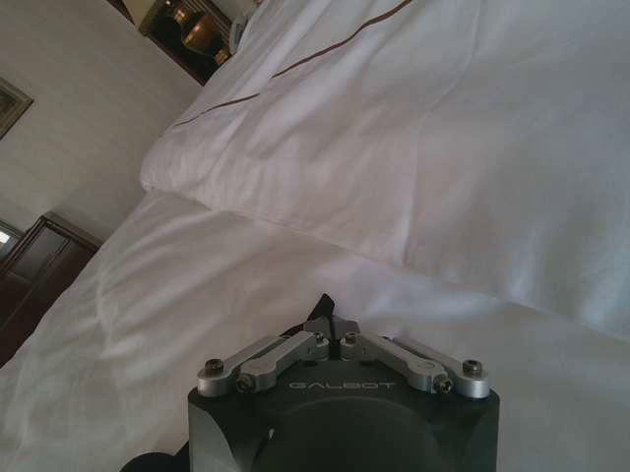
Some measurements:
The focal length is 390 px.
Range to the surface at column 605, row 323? 0.4 feet
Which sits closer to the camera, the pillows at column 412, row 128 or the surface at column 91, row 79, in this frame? the pillows at column 412, row 128
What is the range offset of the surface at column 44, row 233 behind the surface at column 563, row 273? 7.9 feet
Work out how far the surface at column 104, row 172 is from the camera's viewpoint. 10.1 feet
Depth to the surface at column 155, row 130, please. 10.5 feet
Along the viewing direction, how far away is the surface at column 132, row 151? 10.3 feet
